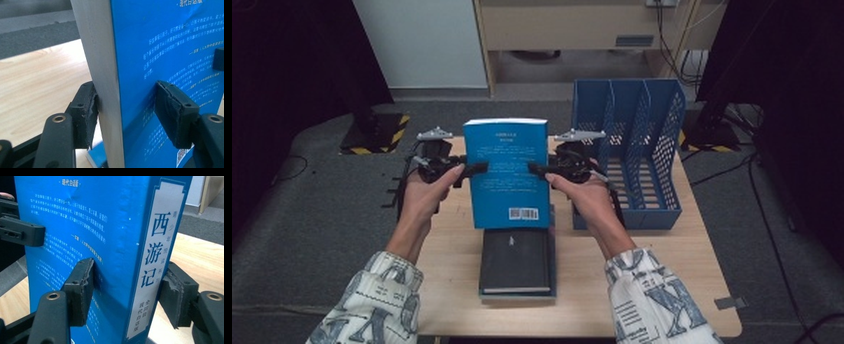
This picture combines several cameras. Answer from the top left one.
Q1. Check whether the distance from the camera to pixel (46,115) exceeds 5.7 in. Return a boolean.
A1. true

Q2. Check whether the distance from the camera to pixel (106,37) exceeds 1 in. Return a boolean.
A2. true

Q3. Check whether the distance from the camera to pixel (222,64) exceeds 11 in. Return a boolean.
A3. false

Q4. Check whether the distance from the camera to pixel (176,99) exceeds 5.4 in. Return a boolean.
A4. false

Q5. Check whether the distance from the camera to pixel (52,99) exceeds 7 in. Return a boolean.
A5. true

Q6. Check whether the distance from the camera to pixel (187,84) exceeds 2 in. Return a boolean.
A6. true

